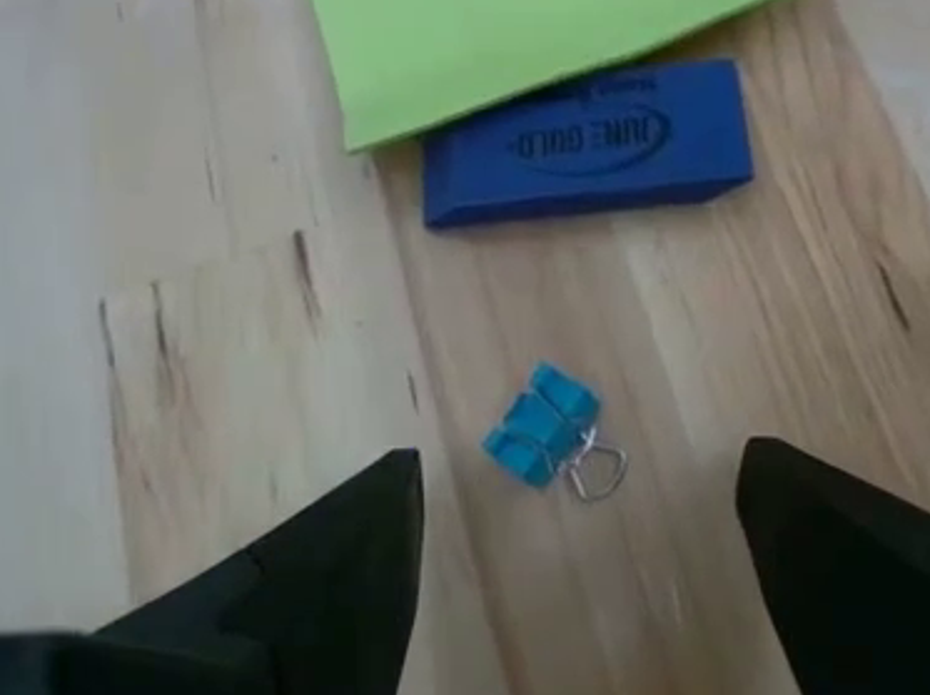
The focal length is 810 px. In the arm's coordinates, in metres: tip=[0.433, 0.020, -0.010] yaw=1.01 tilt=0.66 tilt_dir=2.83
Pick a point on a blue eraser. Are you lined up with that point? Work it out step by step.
Blue eraser: at (622, 138)
Where the gripper would land, going straight down: (593, 484)
Gap right in the picture ≈ 0.007 m
Gap up in the picture ≈ 0.045 m
Picture right, in the arm's axes = (cos(yaw), sin(yaw)) = (cos(1.01), sin(1.01)) = (0.532, 0.847)
Picture up, in the arm's axes = (-sin(yaw), cos(yaw)) = (-0.847, 0.532)
Move = gap right · picture right + gap up · picture up = 0.007 · (0.532, 0.847) + 0.045 · (-0.847, 0.532) = (-0.034, 0.030) m
Goal = tip + move = (0.433, 0.020) + (-0.034, 0.030) = (0.399, 0.050) m
Length of the move = √((-0.034)² + 0.030²) = 0.045 m
Lined up (within 0.02 m)? 0.045 ≥ 0.02, so no
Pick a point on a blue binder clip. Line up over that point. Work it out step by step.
Blue binder clip: at (539, 444)
Where the gripper would land, going straight down: (593, 484)
Gap right in the picture ≈ -0.005 m
Gap up in the picture ≈ 0.005 m
Picture right, in the arm's axes = (cos(yaw), sin(yaw)) = (cos(1.01), sin(1.01)) = (0.532, 0.847)
Picture up, in the arm's axes = (-sin(yaw), cos(yaw)) = (-0.847, 0.532)
Move = gap right · picture right + gap up · picture up = -0.005 · (0.532, 0.847) + 0.005 · (-0.847, 0.532) = (-0.007, -0.002) m
Goal = tip + move = (0.433, 0.020) + (-0.007, -0.002) = (0.426, 0.018) m
Length of the move = √((-0.007)² + (-0.002)²) = 0.007 m
Lined up before the move (within 0.02 m)? 0.007 < 0.02, so yes
